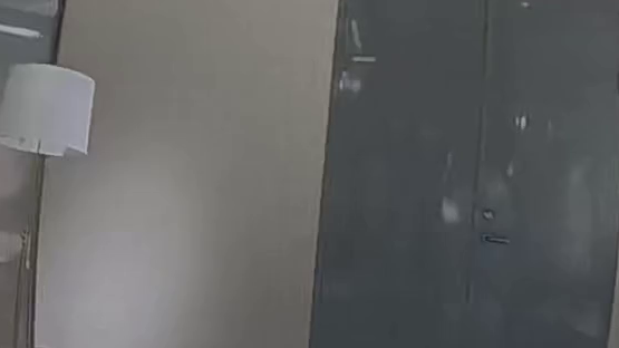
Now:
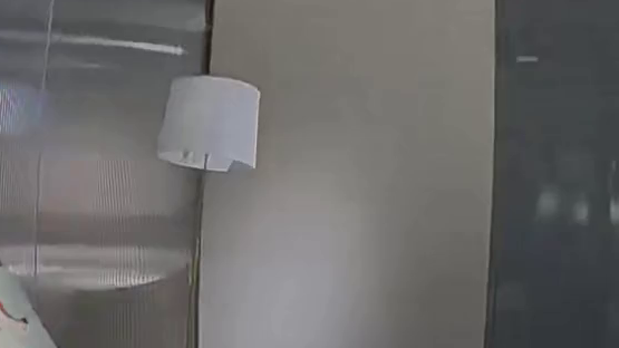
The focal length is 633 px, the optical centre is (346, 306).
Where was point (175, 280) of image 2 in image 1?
[10, 263]
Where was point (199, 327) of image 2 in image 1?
[34, 310]
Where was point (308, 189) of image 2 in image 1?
[144, 177]
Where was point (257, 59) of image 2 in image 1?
[99, 48]
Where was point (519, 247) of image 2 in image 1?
[346, 240]
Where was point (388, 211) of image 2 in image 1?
[220, 201]
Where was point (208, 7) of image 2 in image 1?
out of view
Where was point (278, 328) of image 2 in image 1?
[110, 314]
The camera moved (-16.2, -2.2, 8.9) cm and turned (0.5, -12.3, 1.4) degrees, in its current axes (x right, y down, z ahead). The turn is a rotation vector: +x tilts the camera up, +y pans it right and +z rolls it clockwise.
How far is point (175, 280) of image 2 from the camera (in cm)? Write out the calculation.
In image 1: (10, 263)
Lens distortion: too large to triangulate
Estimated depth ~ 277.2 cm
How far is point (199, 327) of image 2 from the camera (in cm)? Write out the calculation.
In image 1: (34, 310)
Lens distortion: too large to triangulate
Estimated depth ~ 306.5 cm
